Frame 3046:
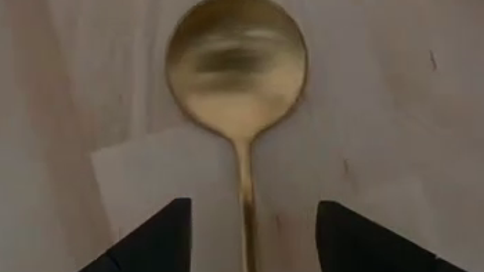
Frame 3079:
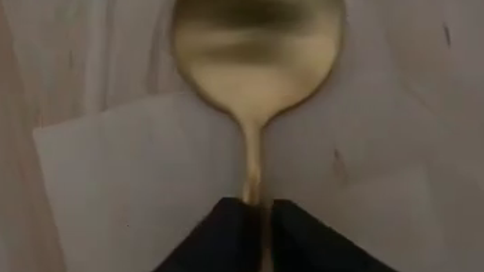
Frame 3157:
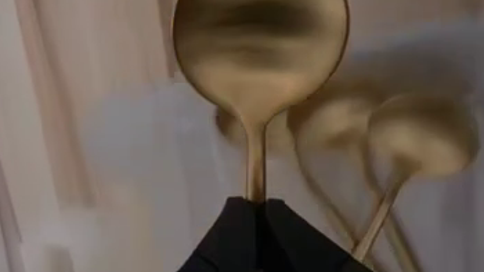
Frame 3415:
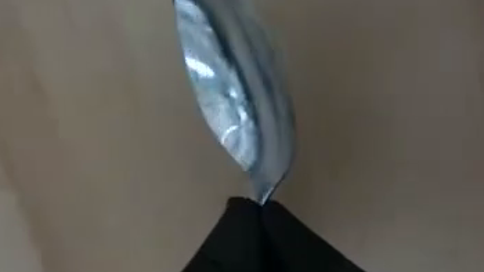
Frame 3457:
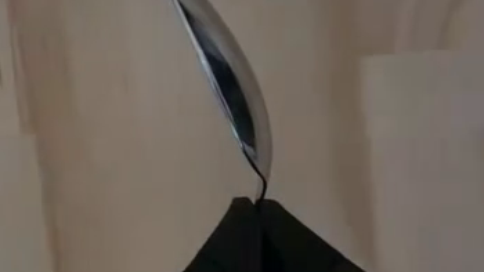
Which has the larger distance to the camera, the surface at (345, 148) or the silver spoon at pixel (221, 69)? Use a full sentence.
Comparing how far the surface at (345, 148) and the silver spoon at pixel (221, 69) are from the camera, the farther is the surface at (345, 148).
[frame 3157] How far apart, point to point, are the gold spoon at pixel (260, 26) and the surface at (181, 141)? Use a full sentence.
The actual distance between the gold spoon at pixel (260, 26) and the surface at (181, 141) is close to 5.7 in.
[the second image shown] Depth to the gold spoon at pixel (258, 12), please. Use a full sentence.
The gold spoon at pixel (258, 12) lies at roughly 4.0 in from the camera.
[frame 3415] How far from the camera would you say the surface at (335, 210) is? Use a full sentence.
From where the picture was taken, the surface at (335, 210) is about 4.4 in away.
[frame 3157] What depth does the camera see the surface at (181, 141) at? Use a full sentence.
Along the camera's viewing axis, the surface at (181, 141) is 9.4 in out.
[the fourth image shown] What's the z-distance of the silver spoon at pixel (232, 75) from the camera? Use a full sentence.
The depth of the silver spoon at pixel (232, 75) is 3.9 in.
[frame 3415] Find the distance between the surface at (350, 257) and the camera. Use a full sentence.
The surface at (350, 257) appears at a camera distance of 4.5 in.
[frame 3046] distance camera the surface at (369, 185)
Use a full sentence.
The distance from the camera to the surface at (369, 185) is 5.3 in.
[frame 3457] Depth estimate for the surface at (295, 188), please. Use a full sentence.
The camera is separated from the surface at (295, 188) by 7.5 in.
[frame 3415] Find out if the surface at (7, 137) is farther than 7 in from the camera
no
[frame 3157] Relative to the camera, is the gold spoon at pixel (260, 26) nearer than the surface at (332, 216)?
yes
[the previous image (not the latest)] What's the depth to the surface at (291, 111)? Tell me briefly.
The depth of the surface at (291, 111) is 4.2 in.
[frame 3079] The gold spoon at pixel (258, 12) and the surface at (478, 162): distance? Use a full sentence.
The segment joining the gold spoon at pixel (258, 12) and the surface at (478, 162) has a length of 2.4 in.
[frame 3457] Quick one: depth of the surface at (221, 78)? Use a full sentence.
The z-distance from the camera to the surface at (221, 78) is 3.9 in.
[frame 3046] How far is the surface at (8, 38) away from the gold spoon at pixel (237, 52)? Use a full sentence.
The surface at (8, 38) and the gold spoon at pixel (237, 52) are 2.9 in apart.
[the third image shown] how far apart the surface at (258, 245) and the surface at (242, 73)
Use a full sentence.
Measured point to point, the surface at (258, 245) and the surface at (242, 73) are 1.6 in apart.
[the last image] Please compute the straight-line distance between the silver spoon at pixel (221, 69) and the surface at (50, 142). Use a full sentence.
The 3D distance between the silver spoon at pixel (221, 69) and the surface at (50, 142) comes to 4.5 in.
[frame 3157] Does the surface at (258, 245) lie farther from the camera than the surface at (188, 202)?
no
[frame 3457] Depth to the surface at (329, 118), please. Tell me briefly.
The surface at (329, 118) is at a depth of 7.4 in.
